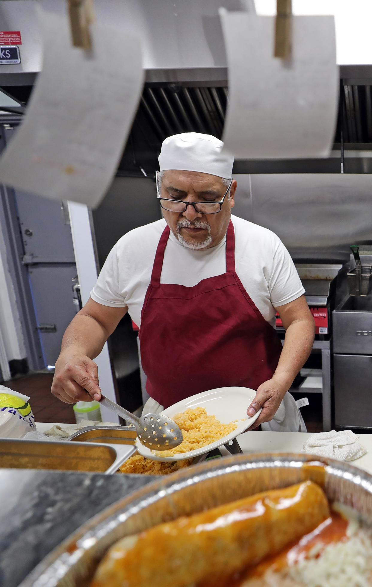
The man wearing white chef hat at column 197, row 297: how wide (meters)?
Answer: 0.578 m.
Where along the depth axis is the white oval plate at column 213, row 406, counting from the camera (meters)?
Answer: 1.639 m.
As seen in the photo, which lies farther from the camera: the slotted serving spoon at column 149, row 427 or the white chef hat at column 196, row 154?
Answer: The white chef hat.
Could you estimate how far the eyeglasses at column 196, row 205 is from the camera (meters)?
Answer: 1.682 m.
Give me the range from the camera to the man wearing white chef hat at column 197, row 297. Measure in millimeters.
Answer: 1843 mm.
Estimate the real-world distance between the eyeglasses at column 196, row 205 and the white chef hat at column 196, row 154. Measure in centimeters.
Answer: 12.1 cm.
